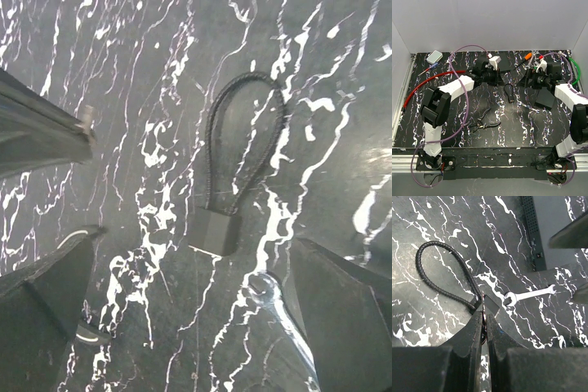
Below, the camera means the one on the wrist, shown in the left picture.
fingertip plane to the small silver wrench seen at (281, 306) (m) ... 0.02
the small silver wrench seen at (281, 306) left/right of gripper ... right
